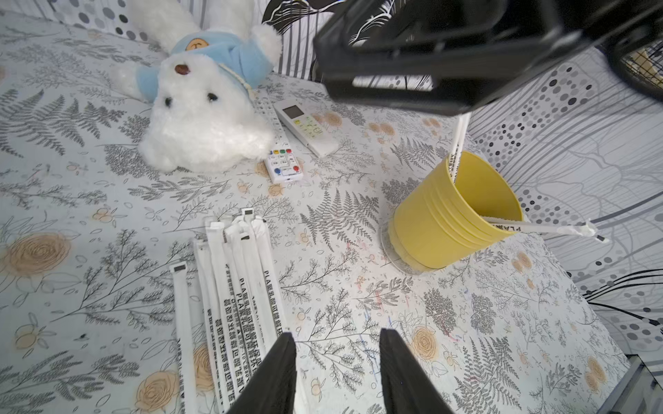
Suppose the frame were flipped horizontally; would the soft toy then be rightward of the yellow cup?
Yes.
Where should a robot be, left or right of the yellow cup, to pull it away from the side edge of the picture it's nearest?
Left.
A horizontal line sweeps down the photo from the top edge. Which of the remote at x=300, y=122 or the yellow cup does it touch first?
The remote.
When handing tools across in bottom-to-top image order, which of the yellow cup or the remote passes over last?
The remote.
